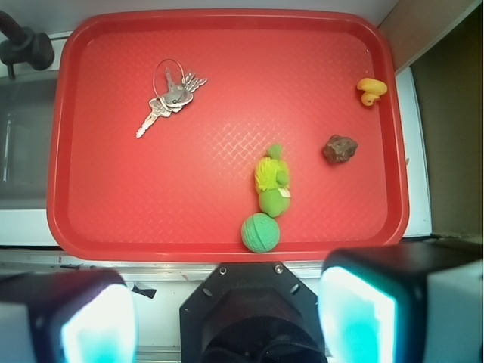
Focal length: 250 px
**gripper aperture needed for the rock?**
3.1cm

**The green ball width?**
3.9cm

**Tell me the width of the duck in the real world.**
2.8cm

**Find the distance between the red tray and the camera.**
29.2cm

